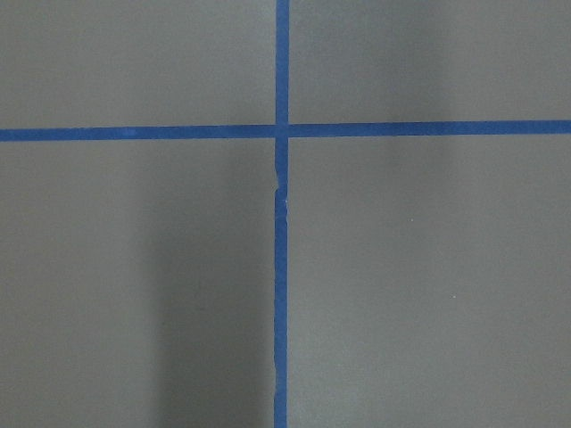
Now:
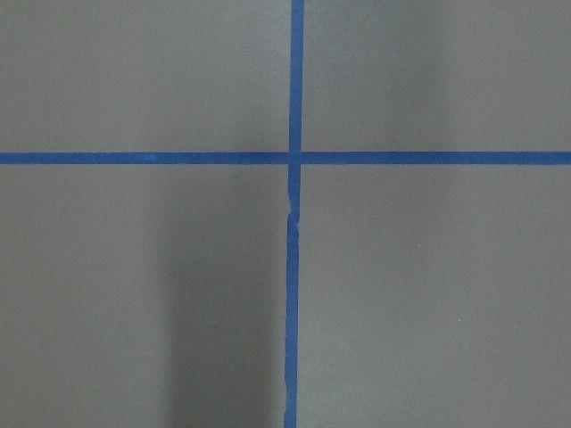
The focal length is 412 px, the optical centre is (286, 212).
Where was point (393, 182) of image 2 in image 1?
[385, 155]
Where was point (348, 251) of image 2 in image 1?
[338, 227]
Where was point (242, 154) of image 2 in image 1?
[226, 128]
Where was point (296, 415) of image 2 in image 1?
[286, 397]
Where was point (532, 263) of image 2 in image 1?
[530, 238]
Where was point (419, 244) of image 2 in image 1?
[413, 220]
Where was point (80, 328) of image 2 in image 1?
[62, 311]
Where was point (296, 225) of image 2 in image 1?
[284, 201]
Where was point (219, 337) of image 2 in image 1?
[206, 319]
